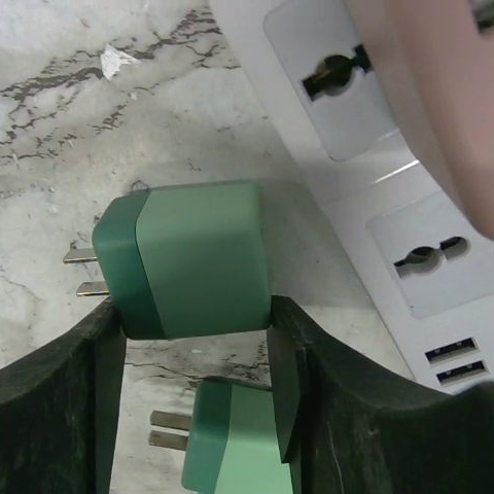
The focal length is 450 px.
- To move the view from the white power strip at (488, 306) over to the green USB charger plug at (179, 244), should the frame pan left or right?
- left
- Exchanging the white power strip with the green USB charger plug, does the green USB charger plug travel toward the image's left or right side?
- right
